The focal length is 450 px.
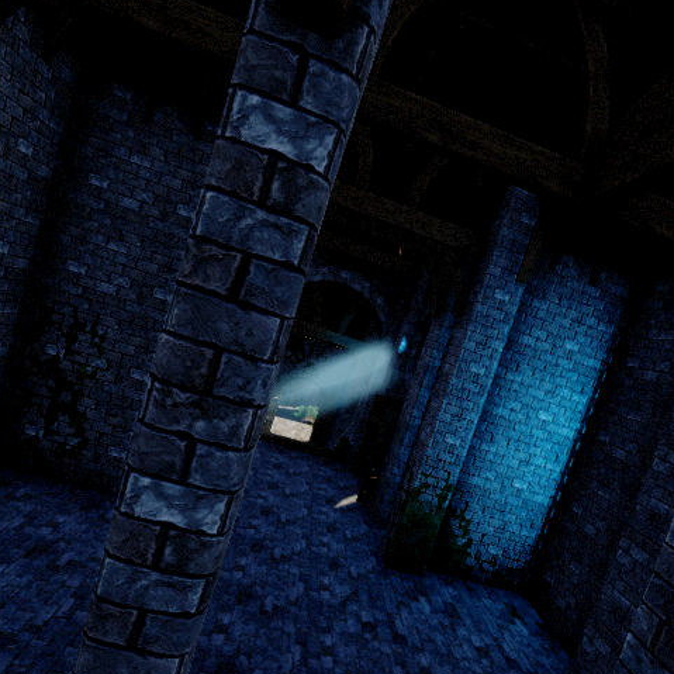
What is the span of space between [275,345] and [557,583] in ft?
30.2

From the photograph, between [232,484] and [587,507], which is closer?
[232,484]

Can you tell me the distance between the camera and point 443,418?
28.3 feet

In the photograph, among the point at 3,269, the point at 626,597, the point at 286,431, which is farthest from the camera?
the point at 286,431

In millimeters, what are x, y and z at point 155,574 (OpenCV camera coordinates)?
(-796, 1060, 1965)

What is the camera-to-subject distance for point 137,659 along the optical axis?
78.0 inches

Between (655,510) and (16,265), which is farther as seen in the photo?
(16,265)

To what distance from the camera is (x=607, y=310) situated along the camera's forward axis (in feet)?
29.4

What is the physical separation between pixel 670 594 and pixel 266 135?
10.6 feet

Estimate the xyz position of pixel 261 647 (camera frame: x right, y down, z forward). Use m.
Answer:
(-1.01, 4.18, 5.75)

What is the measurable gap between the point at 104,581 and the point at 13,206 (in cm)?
746

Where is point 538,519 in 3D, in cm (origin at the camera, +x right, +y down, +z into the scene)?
(436, 398, 911)

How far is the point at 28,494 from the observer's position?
793 centimetres

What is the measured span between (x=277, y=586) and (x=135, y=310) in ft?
18.0

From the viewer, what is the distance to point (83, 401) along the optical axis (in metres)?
8.62

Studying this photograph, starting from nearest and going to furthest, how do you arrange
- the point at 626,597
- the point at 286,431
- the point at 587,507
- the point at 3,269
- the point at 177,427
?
the point at 177,427
the point at 626,597
the point at 3,269
the point at 587,507
the point at 286,431

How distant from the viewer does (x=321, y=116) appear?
1919mm

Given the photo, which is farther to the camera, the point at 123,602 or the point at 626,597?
the point at 626,597

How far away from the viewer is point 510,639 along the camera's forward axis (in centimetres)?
743

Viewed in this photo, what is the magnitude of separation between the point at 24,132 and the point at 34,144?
27 cm

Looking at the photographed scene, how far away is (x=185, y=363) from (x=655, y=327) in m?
9.12

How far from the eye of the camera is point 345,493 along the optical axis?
12.2 metres

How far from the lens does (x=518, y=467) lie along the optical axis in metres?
9.03
